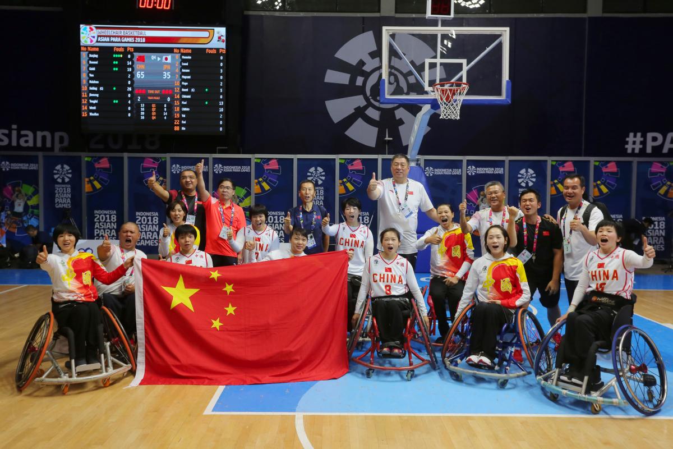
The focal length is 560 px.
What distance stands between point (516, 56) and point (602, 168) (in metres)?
3.08

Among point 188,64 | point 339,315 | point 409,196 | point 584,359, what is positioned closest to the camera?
point 584,359

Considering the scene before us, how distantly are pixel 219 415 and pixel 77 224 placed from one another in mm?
9135

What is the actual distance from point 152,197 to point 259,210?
21.3ft

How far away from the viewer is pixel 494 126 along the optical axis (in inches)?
492

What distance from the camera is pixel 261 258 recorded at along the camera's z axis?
20.0 ft

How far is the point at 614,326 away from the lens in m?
4.30

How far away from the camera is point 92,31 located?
36.2 ft

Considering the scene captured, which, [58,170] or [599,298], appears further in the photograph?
[58,170]

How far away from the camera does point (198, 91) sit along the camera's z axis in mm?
11125

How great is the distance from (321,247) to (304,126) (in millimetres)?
6759

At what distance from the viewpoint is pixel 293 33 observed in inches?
489

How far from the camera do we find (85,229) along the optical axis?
1177cm

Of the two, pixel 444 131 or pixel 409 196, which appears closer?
pixel 409 196

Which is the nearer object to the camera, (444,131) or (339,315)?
(339,315)

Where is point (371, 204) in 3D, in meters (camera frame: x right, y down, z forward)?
(0.76, -0.43, 12.02)

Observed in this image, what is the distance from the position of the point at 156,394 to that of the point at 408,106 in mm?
9370

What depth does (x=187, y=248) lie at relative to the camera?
17.5 ft

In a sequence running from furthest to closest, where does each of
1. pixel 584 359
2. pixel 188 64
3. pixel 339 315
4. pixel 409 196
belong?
pixel 188 64 → pixel 409 196 → pixel 339 315 → pixel 584 359

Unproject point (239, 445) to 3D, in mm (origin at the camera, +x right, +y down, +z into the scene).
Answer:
(-631, 1435, 3615)

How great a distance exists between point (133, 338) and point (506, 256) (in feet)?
12.2

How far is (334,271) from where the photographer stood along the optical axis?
5.17 meters

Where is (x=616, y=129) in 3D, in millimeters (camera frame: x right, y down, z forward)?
(6272, -2128, 12477)
